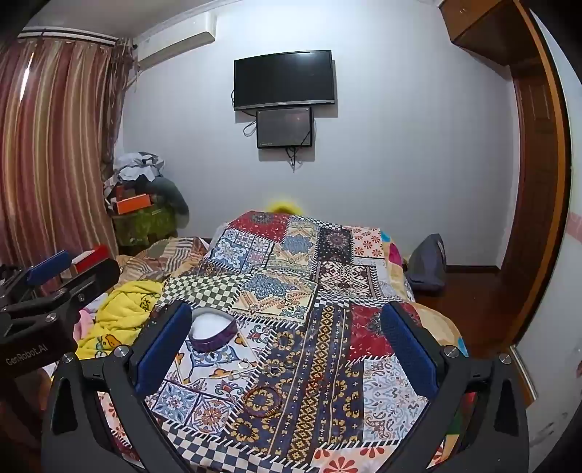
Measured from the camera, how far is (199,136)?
1605 millimetres

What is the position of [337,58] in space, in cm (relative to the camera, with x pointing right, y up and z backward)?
(38.4, 131.0, -119.2)

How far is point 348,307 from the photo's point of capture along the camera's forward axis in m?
0.465

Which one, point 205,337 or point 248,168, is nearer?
point 205,337

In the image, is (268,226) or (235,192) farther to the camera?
(235,192)

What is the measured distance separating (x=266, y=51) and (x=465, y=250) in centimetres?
230.5

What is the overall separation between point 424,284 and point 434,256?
0.227m

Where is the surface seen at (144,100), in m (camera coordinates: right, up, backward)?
(-1.353, 1.361, -1.548)

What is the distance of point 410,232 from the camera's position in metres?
1.551

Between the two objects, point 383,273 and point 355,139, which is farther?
point 355,139

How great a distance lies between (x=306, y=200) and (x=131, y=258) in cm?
123.4

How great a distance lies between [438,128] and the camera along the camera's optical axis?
1211 millimetres

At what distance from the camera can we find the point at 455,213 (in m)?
1.399

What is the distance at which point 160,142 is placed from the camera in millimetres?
1675

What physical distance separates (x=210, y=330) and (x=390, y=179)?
1.519 m

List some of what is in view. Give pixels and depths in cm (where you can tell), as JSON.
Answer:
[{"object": "dark television", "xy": [284, 79], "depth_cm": 127.7}, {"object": "thin reddish-brown bangle", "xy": [263, 401]}]

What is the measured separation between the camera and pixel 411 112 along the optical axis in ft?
4.027

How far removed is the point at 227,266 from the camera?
2.500ft
